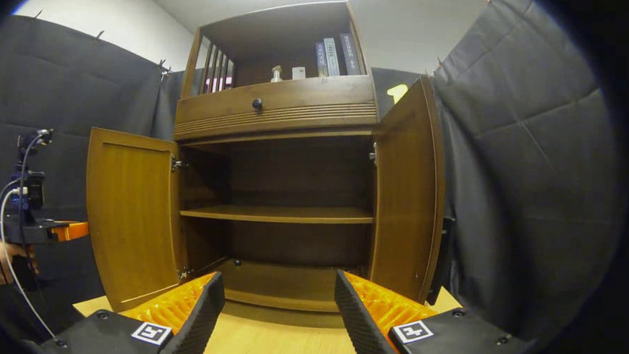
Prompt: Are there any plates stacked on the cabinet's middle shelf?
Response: No, there are no plates on the middle shelf.

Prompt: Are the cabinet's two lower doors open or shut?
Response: Both of the lower doors are open.

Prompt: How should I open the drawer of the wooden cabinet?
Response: Grip the round dark knob on its front and pull it gently straight out.

Prompt: Who's closer to the camera, the spot at (256,104) or the spot at (275,72)?
Response: The spot at (256,104).

